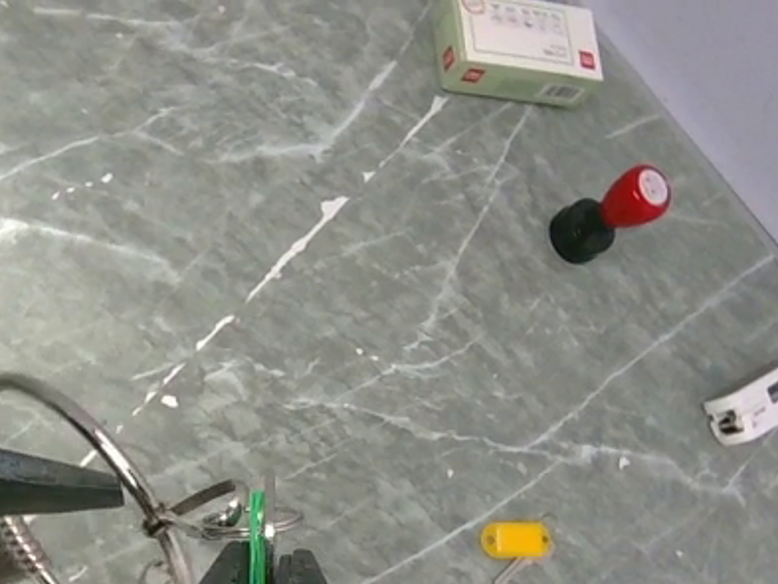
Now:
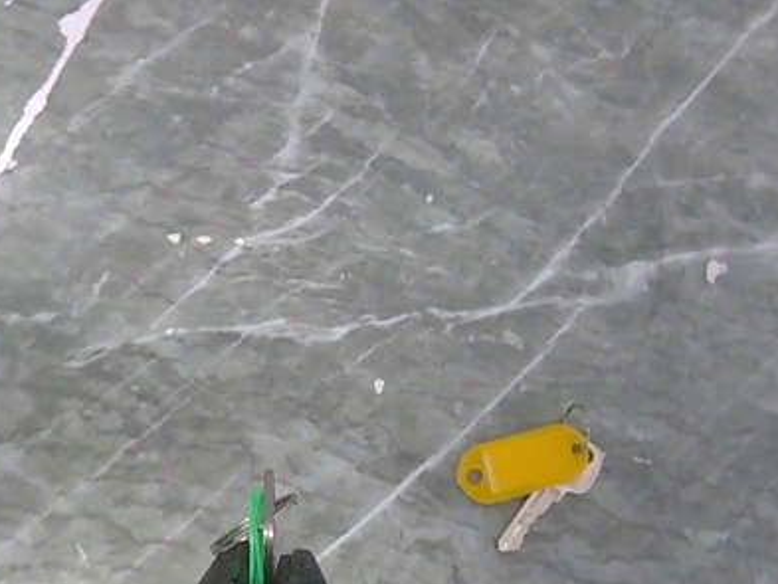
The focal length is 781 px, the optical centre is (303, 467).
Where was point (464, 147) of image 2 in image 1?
[516, 353]
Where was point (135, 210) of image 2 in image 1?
[341, 328]
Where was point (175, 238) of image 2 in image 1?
[359, 351]
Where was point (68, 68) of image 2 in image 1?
[321, 231]
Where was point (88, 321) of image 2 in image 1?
[302, 384]
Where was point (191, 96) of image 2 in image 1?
[384, 272]
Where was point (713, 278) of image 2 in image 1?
[622, 466]
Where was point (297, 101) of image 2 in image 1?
[439, 297]
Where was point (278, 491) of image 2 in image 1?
[384, 517]
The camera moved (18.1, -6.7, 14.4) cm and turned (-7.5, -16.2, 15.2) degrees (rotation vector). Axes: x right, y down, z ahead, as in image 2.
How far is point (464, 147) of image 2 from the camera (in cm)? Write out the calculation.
Same point in image 1: (516, 353)
Lens distortion: small
With the camera's turn undone = (516, 353) rotated by (7.5, 16.2, -15.2) degrees = (730, 131)
Shift in x = 730 - 464 = 266 px
Pixels from centre = 730 - 303 = 427 px
Depth = (focal length * move right - pixels from centre * move ahead) / shift = (781 * 18.1 - 427 * 14.4) / 266 = (14136.1 - 6148.8) / 266 = 7987.3 / 266 = 30.0 cm
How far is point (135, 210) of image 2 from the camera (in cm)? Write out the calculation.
Same point in image 1: (341, 328)
Lens distortion: small
With the camera's turn undone = (341, 328) rotated by (7.5, 16.2, -15.2) degrees = (518, 174)
Shift in x = 518 - 135 = 383 px
Pixels from centre = 518 - 303 = 215 px
Depth = (focal length * move right - pixels from centre * move ahead) / shift = (781 * 18.1 - 215 * 14.4) / 383 = (14136.1 - 3096) / 383 = 11040.1 / 383 = 28.8 cm
